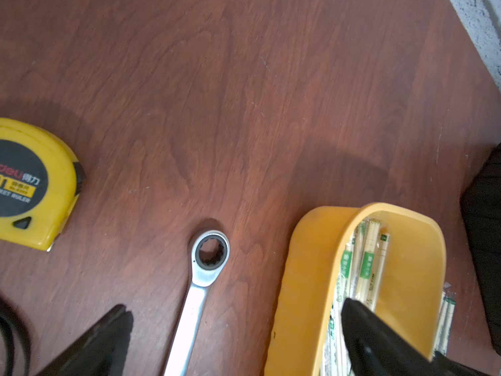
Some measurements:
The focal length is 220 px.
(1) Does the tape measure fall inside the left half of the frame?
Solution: Yes
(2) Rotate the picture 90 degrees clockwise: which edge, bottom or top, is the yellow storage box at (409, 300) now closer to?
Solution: Bottom
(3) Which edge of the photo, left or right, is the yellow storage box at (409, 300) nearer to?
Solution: Right
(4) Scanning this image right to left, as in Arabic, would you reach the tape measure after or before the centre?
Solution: After
